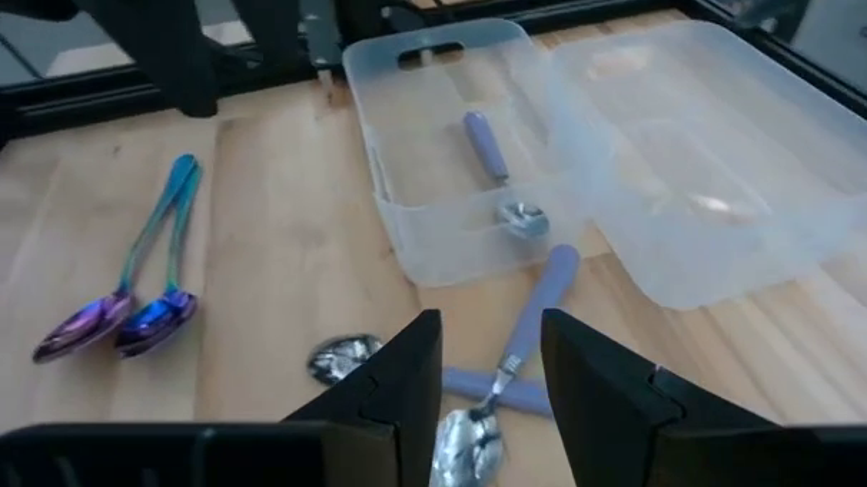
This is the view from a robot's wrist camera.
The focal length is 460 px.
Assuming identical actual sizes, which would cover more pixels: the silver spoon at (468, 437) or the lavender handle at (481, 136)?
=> the silver spoon
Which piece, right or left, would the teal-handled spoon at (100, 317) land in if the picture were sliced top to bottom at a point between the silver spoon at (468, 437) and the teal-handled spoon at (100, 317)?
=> left
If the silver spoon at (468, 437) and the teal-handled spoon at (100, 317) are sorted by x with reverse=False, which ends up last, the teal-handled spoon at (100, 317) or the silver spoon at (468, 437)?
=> the silver spoon
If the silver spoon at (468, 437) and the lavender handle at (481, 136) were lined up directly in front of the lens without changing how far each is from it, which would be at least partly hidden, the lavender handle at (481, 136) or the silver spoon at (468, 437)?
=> the lavender handle
